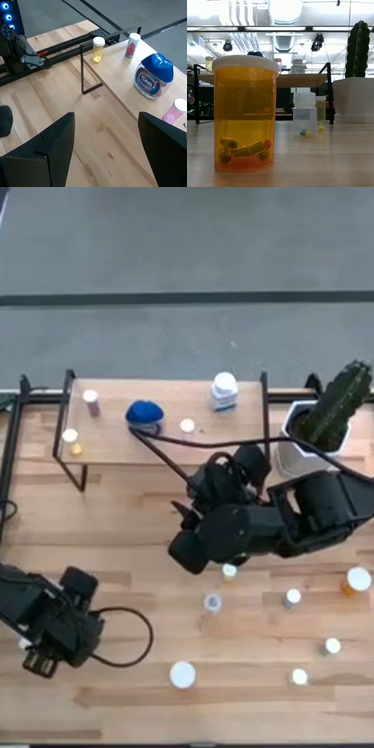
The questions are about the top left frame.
Q1. Estimate the left/right move needed to align the gripper with the blue bottle at 154,76. Use centimetres. Roughly is fine. Tell me briefly.
A1. 10 centimeters right, more or less.

Q2. How far left/right, up/down and in/out from the fingertips is the yellow bottle at 99,48, in centimetres? Roughly is fine. Answer in a sentence.
A2. The move is 0 centimeters left, 1 centimeter up and 31 centimeters forward.

Q3. If we only count the gripper's forward direction, how far is the blue bottle at 154,76 from the fingertips, in centimetres? Roughly is fine. Tell me briefly.
A3. Around 22 centimeters forward.

